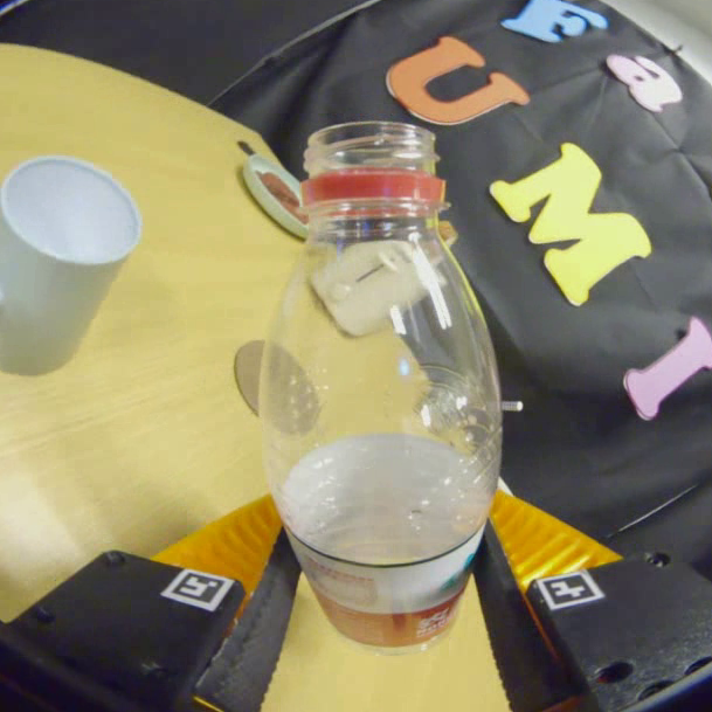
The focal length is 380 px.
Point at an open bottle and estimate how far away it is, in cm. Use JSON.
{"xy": [380, 375], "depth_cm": 8.3}
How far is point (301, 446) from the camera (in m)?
0.09
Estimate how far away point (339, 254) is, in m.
0.08
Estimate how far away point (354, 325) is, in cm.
8.3
